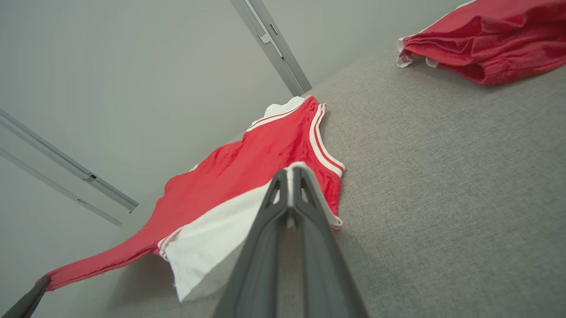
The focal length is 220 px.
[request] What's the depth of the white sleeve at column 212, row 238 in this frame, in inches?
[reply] 5.3 in.
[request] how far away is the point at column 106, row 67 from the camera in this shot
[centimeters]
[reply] 72.6 cm.
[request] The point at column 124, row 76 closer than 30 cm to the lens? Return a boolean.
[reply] False
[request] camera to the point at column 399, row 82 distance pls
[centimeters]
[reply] 29.1 cm.
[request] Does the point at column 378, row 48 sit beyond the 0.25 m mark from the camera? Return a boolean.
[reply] True
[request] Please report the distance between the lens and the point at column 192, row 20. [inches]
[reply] 25.7 in.
